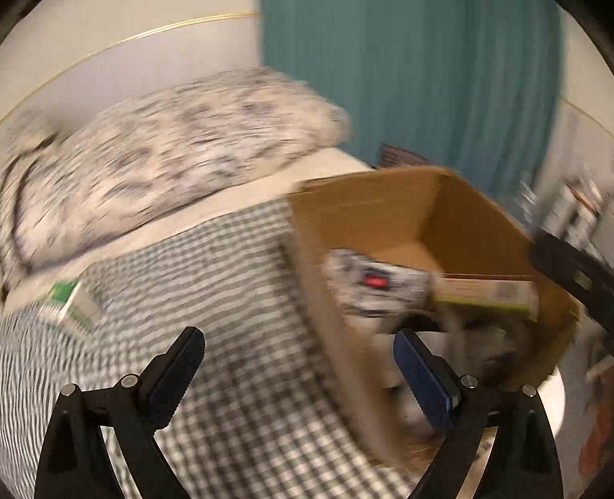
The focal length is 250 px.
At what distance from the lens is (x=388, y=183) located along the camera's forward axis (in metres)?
0.28

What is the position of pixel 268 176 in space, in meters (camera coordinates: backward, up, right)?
(-0.582, 0.179, -0.092)

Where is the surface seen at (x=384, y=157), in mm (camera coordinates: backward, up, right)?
(-1737, 703, 595)

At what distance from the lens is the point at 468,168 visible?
1.69 m

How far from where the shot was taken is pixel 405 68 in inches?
49.38

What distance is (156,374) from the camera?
6.5 cm

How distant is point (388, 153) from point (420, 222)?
157.7cm

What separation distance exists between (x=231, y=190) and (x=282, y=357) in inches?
16.00

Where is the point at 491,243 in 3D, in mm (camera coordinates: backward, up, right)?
(-241, 11, 227)

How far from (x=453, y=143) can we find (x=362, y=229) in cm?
203.2

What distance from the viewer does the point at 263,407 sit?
8.64 inches

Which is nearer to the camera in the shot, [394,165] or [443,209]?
[443,209]

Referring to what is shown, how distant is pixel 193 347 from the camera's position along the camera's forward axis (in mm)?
90

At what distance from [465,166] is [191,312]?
7.271 feet

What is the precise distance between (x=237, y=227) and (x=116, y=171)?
0.30m

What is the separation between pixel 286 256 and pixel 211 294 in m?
0.13

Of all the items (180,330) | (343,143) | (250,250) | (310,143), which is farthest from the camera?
(343,143)

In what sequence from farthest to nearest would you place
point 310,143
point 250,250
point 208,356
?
point 310,143 → point 250,250 → point 208,356

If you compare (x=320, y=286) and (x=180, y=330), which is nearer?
(x=320, y=286)

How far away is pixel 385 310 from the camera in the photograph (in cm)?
24.3

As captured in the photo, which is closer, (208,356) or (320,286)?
(320,286)

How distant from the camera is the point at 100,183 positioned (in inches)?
14.22

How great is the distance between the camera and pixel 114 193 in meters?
0.38
